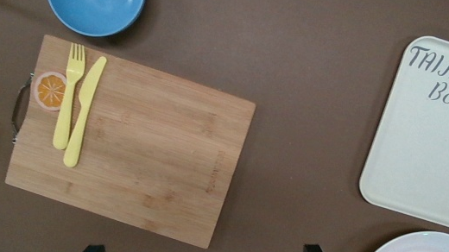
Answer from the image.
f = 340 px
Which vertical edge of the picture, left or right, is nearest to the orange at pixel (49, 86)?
left
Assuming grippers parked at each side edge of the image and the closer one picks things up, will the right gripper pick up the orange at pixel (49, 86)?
no
